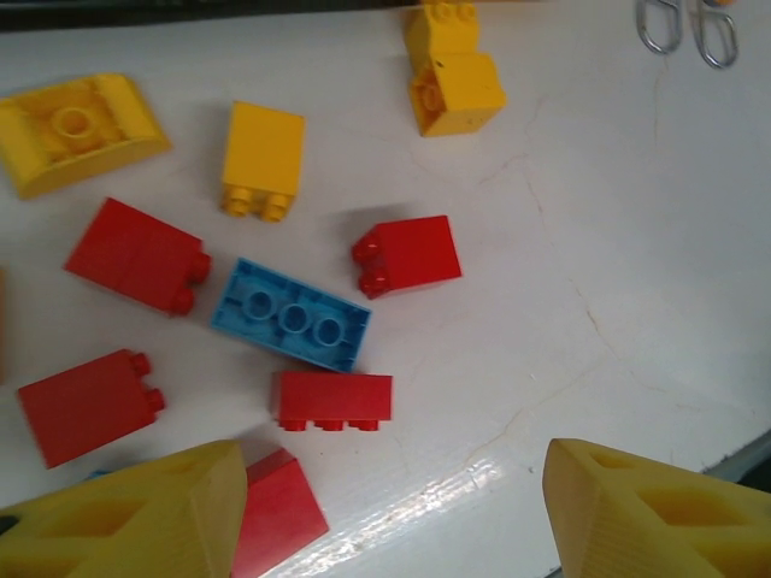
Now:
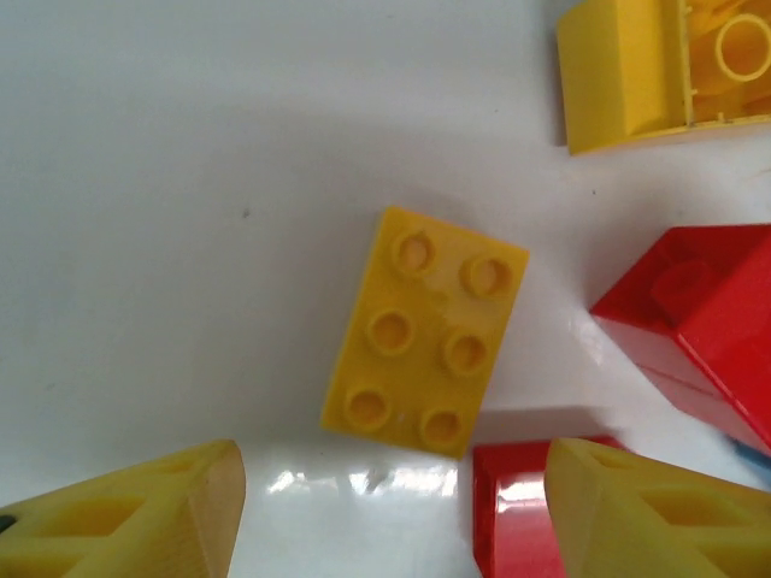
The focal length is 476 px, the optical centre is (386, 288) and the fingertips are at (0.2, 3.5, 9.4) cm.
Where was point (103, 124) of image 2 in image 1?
out of view
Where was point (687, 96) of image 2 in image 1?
[45, 152]
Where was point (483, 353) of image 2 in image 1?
out of view
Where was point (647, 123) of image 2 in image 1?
[33, 170]
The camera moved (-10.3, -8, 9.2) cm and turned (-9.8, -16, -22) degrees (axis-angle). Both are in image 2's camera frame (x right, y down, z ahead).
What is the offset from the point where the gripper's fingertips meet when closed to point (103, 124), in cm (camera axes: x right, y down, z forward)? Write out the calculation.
Match in image 1: out of view, so can't triangulate
Estimated depth ≈ 10.5 cm
Right of the camera = (x - centre x) × depth / focal length = (103 - 386) × 10.5 / 476 = -6.2 cm
Down from the camera = (y - centre y) × depth / focal length = (124 - 288) × 10.5 / 476 = -3.6 cm
From the fingertips = (right, down, depth) - fingertips = (-6.2, -3.6, 10.5) - (0.2, 3.5, 9.4) = (-6.4, -7.1, 1.1) cm
Between the fingers? no
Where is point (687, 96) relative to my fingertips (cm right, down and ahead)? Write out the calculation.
Match in image 1: (45, 152)
Lens distortion: small
Without the rotation = (45, 152) rotated by (9.8, 16, 22) degrees = (278, -7)
Disparity in x = 278 - 687 = -409 px
Pixels from centre = 278 - 386 = -108 px
Depth = (focal length × move right - pixels from centre × move ahead) / disparity = (476 × (-10.3) - (-108) × 9.2) / (-409) = (-4902.8 - (-993.6)) / (-409) = -3909.2 / (-409) = 9.6 cm
Right of the camera = (x - centre x) × depth / focal length = (687 - 386) × 9.6 / 476 = 6.1 cm
Down from the camera = (y - centre y) × depth / focal length = (96 - 288) × 9.6 / 476 = -3.9 cm
From the fingertips = (right, down, depth) - fingertips = (6.1, -3.9, 9.6) - (0.2, 3.5, 9.4) = (5.9, -7.4, 0.2) cm
Between the fingers? no
